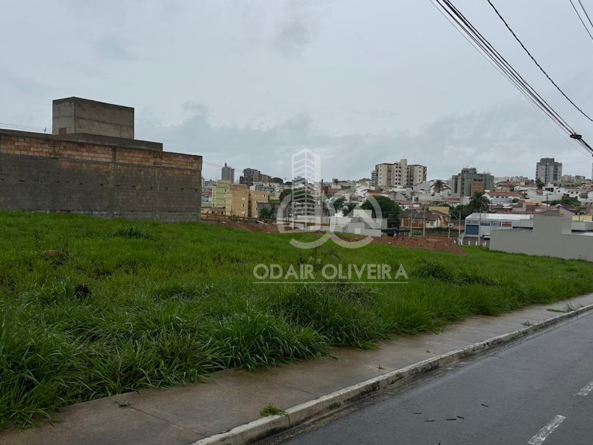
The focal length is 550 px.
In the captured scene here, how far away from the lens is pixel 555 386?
23.8 ft

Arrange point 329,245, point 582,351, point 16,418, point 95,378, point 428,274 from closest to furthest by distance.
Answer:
point 16,418 → point 95,378 → point 582,351 → point 428,274 → point 329,245

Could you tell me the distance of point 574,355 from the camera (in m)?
9.41

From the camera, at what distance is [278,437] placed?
5.33m

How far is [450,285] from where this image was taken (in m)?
14.4

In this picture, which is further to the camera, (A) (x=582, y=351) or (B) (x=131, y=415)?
(A) (x=582, y=351)

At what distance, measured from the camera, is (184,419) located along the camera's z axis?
17.5ft

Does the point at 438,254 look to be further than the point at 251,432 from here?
Yes

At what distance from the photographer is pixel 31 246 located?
12751 mm

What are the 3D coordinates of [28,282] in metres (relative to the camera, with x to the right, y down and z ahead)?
(-4.53, 1.02, 9.67)

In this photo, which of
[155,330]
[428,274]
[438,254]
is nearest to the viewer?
[155,330]

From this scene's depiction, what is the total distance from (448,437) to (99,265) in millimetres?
8712

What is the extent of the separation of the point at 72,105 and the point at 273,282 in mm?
17350

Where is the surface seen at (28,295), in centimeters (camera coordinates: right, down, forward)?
(-397, 108, 848)

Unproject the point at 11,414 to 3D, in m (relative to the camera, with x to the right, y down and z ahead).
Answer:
(-2.44, 1.65, 4.90)

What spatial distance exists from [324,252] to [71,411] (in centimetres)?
1213

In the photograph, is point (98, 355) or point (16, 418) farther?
point (98, 355)

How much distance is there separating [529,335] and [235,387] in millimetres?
7595

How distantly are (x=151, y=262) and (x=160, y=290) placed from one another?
126 inches

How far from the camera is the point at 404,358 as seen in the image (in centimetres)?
822

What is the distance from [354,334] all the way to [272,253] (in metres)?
8.17

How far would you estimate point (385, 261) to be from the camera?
18.7 m

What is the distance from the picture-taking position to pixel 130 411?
5.42 meters
